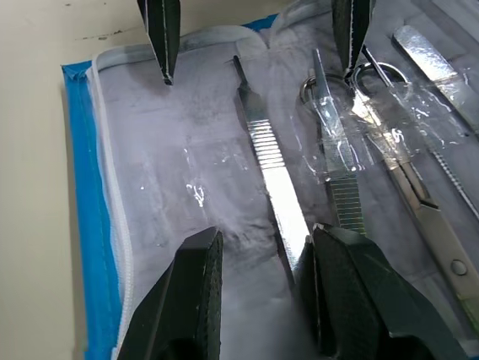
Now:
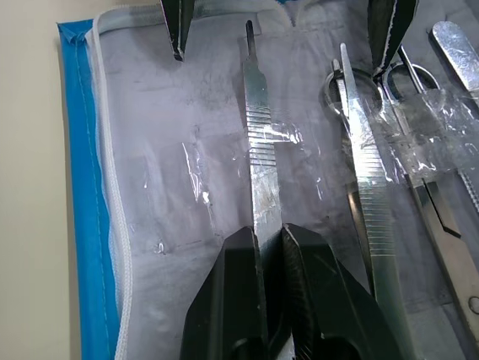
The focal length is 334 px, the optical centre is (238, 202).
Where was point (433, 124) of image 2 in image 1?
[402, 112]
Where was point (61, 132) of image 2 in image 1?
[68, 155]
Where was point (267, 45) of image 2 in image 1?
[246, 66]
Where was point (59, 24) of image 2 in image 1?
[63, 66]
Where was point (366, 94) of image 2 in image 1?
[339, 95]
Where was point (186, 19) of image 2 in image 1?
[173, 49]
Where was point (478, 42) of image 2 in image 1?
[436, 39]
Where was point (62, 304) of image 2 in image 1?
[70, 304]
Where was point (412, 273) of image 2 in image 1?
[397, 245]
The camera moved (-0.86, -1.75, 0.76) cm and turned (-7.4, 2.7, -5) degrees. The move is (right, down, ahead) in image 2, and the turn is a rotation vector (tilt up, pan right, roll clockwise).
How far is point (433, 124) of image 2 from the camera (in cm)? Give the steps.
Match in image 1: (402, 112)
Lens distortion: small
Corrected for the turn = (402, 112) rotated by (7.4, -2.7, 5) degrees = (398, 81)
Parallax in y = 81 - 124 = -43 px
Pixels from centre = 81 - 202 = -121 px
Depth = (focal length * move down - pixels from centre * move ahead) / parallax = (334 * (-1.75) - (-121) * 0.76) / (-43) = (-584.5 - (-91.96)) / (-43) = -492.54 / (-43) = 11.5 cm
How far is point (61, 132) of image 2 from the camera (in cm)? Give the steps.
Match in image 1: (68, 155)
Lens distortion: small
Corrected for the turn = (68, 155) rotated by (7.4, -2.7, 5) degrees = (49, 92)
Parallax in y = 92 - 132 = -40 px
Pixels from centre = 92 - 202 = -110 px
Depth = (focal length * move down - pixels from centre * move ahead) / parallax = (334 * (-1.75) - (-110) * 0.76) / (-40) = (-584.5 - (-83.6)) / (-40) = -500.9 / (-40) = 12.5 cm
